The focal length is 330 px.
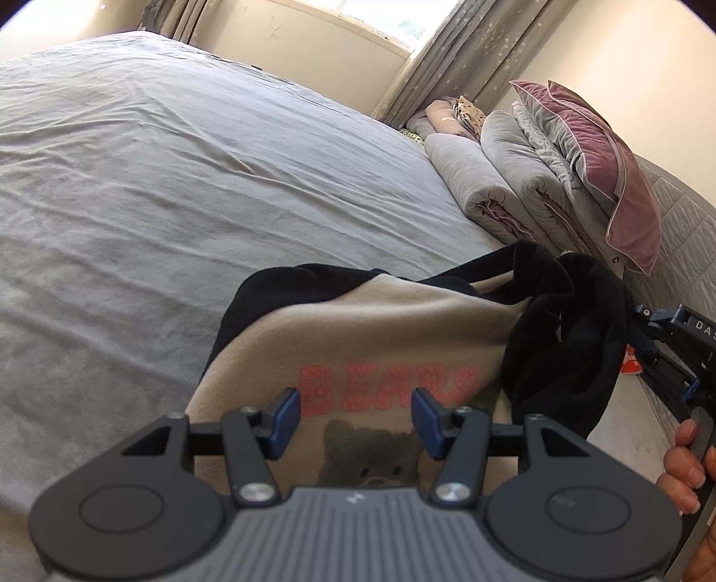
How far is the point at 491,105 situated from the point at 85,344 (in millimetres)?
2769

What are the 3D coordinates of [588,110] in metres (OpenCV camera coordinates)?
(0.653, -0.576, 0.634)

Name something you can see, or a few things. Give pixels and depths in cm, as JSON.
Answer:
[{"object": "wrinkled grey bed sheet", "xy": [178, 178], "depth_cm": 29.8}]

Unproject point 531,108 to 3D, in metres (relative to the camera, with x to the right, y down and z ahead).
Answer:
(0.583, -0.689, 0.838)

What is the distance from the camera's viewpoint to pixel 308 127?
2.199 feet

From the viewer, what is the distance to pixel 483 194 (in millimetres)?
740

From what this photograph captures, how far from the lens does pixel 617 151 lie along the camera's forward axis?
0.550 m

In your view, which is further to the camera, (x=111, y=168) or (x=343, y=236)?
(x=343, y=236)

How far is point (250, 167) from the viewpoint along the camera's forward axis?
39.2cm

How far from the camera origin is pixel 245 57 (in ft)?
5.691

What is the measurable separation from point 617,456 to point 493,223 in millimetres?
620

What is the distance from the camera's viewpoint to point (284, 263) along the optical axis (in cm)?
29.4

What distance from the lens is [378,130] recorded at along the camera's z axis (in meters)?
1.081

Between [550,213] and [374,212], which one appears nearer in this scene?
[374,212]

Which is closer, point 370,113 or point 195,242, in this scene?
point 195,242

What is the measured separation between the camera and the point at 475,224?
0.771 m

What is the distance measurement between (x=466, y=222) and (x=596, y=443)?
55.3cm

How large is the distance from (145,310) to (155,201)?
0.137 m
